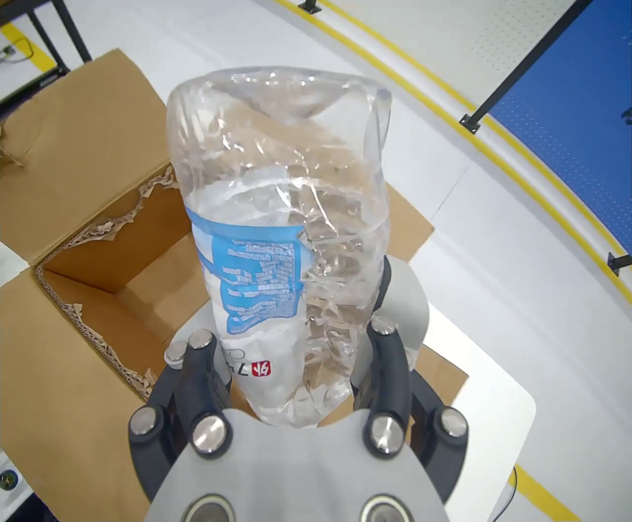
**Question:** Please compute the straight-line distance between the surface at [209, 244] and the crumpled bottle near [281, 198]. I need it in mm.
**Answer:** approx. 26 millimetres

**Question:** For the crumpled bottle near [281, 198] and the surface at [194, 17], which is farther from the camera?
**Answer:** the surface at [194, 17]

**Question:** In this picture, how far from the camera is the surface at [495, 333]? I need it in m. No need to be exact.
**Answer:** approx. 1.18 metres

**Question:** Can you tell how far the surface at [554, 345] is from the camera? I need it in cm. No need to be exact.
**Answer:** approx. 123 centimetres

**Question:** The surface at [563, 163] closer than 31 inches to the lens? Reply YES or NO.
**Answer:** NO

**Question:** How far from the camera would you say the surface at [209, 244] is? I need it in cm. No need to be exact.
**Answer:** approx. 7 centimetres

